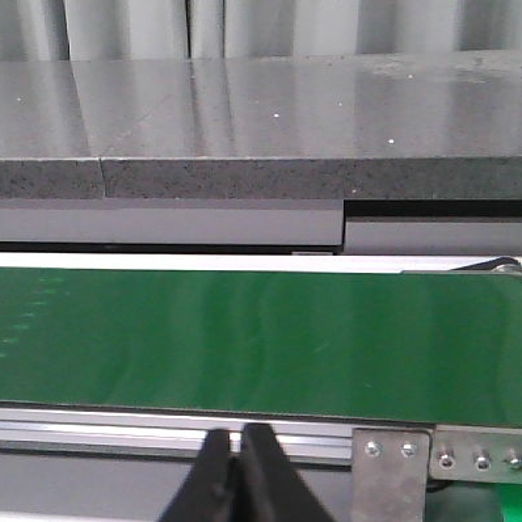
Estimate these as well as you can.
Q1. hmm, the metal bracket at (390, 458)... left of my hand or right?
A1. right

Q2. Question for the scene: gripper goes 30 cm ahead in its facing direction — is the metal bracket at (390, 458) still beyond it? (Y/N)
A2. N

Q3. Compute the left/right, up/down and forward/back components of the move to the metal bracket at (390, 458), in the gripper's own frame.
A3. right: 6.7 cm / down: 10.0 cm / forward: 15.2 cm

